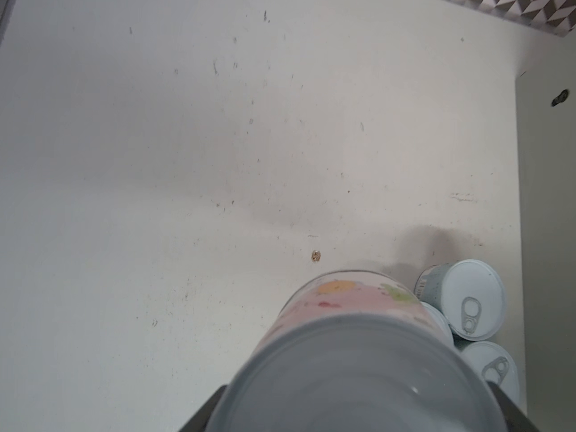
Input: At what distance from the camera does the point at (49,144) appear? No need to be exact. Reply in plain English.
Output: 35 cm from the camera.
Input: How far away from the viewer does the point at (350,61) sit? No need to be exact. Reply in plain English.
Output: Around 39 cm.
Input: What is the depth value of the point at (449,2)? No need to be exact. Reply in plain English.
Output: About 45 cm from the camera.
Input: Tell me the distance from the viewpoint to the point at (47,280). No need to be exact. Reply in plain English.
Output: About 31 cm from the camera.
